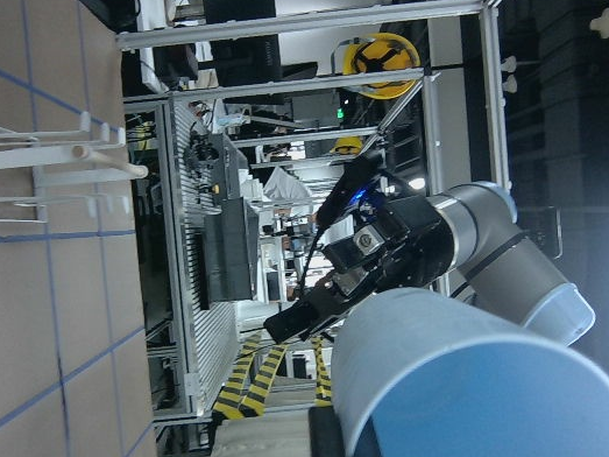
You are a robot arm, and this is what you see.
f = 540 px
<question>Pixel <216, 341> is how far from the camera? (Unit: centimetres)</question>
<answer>Roughly 227.3 cm.</answer>
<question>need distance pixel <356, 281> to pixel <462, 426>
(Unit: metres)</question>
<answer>0.224 m</answer>
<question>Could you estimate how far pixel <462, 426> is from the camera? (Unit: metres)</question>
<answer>I'd estimate 0.193 m.</answer>
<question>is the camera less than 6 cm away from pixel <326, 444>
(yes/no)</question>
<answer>no</answer>
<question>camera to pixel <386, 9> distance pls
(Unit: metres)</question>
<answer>Maybe 1.383 m.</answer>
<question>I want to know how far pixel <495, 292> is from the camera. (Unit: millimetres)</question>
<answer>It's about 533 mm away.</answer>
